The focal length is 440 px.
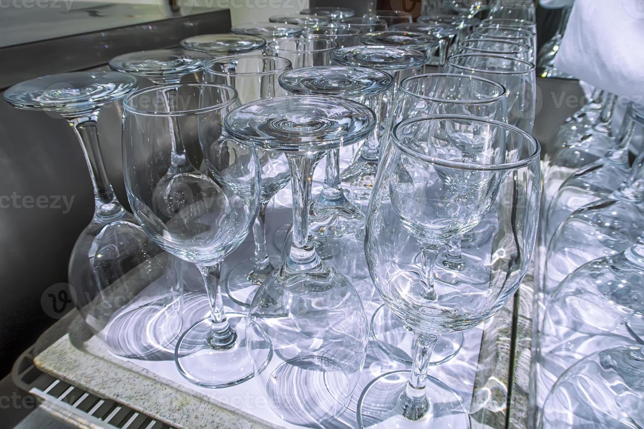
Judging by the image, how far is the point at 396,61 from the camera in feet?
1.46

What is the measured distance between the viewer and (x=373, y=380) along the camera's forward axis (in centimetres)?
35

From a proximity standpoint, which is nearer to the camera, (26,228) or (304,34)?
(26,228)

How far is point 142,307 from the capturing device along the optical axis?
428 mm

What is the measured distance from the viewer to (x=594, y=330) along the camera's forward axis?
15.0 inches

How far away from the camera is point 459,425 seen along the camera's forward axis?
0.32 metres

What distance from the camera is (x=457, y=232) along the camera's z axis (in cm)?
30

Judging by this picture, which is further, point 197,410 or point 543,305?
point 543,305

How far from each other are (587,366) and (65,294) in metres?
0.52

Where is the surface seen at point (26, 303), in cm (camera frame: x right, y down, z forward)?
(-33, 10, 49)

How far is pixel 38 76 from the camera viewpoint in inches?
18.0

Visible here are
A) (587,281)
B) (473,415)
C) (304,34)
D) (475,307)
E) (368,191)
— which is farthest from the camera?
(304,34)

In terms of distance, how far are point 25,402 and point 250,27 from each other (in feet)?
1.88

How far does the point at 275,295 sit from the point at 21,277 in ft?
1.07

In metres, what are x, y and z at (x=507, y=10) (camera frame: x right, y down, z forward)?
(0.40, -0.44, 0.94)

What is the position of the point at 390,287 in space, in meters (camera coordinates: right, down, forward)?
(0.04, 0.05, 0.28)

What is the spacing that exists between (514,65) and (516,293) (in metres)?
0.24

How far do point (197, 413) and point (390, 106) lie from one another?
0.35m

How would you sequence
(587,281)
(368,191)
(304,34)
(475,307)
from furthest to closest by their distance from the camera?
(304,34) > (368,191) > (587,281) > (475,307)

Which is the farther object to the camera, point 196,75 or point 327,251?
point 196,75

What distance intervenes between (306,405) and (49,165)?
1.25 ft

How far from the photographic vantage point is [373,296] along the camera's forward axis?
440 mm

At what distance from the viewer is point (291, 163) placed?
0.29m
